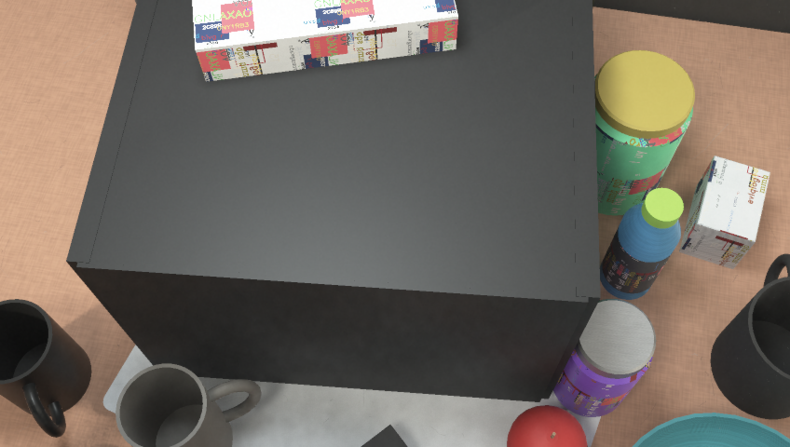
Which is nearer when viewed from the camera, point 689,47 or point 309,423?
point 309,423

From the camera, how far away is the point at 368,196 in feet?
1.956

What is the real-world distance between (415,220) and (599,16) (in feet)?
1.582

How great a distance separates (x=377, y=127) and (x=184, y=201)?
0.468 ft

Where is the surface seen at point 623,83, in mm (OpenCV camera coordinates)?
(191, -117, 737)

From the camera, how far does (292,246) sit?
58.0 cm

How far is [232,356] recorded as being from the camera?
719 millimetres

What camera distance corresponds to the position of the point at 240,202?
23.44 inches

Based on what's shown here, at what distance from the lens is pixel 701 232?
78.6 cm

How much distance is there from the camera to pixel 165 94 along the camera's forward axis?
63.7 cm

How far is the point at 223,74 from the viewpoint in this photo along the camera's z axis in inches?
25.01

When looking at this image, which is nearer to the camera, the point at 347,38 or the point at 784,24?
the point at 347,38

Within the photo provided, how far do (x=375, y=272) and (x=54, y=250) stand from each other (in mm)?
412

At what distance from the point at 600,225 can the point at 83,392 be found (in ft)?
1.632

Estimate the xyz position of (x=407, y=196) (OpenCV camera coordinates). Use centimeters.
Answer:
(0.9, -1.8, 59.5)

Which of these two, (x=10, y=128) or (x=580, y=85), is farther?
(x=10, y=128)

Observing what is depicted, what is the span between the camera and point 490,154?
2.001 feet
